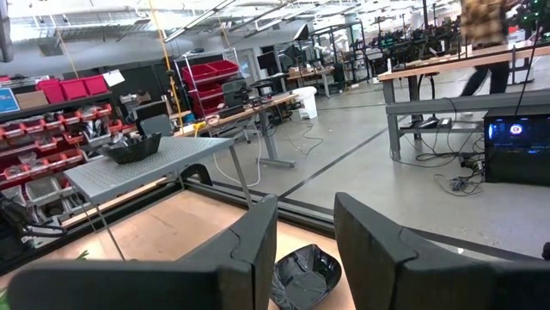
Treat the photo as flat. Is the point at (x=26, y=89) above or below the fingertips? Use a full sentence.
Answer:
The point at (x=26, y=89) appears above the fingertips in the photo.
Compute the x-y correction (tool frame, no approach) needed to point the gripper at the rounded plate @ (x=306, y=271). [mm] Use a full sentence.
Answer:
For a straight-on approach to the rounded plate @ (x=306, y=271), shift the end effector 25 mm to the right and 183 mm down.
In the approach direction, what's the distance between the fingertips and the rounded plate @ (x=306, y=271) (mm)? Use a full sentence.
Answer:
The approach-axis offset between the TCP and the rounded plate @ (x=306, y=271) is 159 mm.
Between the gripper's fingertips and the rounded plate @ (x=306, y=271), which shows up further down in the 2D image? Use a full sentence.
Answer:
The rounded plate @ (x=306, y=271) is further down in the 2D image.
